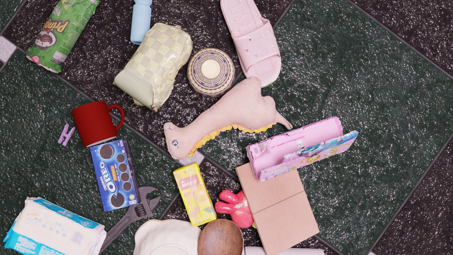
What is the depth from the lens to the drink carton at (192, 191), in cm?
74.0
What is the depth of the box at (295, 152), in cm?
70.0
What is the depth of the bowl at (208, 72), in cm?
72.9
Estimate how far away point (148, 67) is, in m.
0.643
